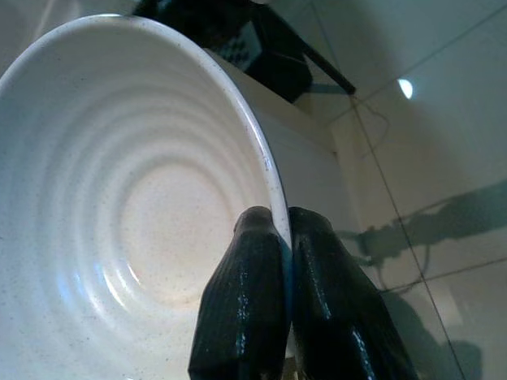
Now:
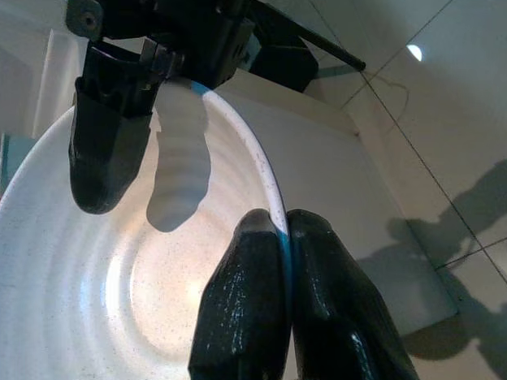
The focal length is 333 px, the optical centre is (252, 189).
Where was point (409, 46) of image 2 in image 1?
[400, 80]
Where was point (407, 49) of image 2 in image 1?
[397, 83]
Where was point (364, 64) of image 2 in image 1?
[354, 89]
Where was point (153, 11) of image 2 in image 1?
moved
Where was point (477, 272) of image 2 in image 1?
[417, 301]
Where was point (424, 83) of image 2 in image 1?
[404, 118]
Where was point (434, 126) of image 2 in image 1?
[405, 160]
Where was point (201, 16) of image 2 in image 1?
moved
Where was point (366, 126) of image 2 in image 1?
[344, 147]
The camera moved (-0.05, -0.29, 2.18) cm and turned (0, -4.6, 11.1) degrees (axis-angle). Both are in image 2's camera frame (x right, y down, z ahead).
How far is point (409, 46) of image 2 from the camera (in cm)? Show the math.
In image 1: (400, 80)
Lens distortion: small
With the camera's turn undone = (400, 80) rotated by (0, 4.6, -11.1) degrees = (408, 46)
Disparity in x = 408 - 409 = -1 px, too small to triangulate
Depth by eye ≈ 94.2 cm
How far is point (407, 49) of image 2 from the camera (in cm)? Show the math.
In image 1: (397, 83)
Lens distortion: small
With the camera's turn undone = (397, 83) rotated by (0, 4.6, -11.1) degrees = (405, 50)
Disparity in x = 405 - 407 = -2 px, too small to triangulate
Depth by eye ≈ 94.5 cm
